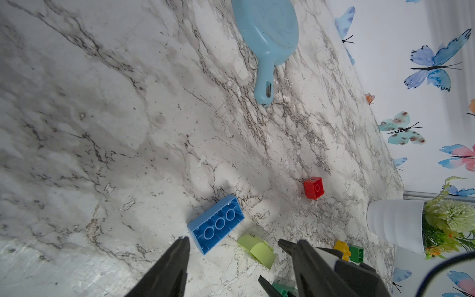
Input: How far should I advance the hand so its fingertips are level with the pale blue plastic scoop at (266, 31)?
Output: 0.238 m
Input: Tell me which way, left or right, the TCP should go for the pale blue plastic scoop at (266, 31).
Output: Right
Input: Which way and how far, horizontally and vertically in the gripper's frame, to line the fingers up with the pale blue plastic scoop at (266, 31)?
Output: 0.040 m right, 0.126 m up
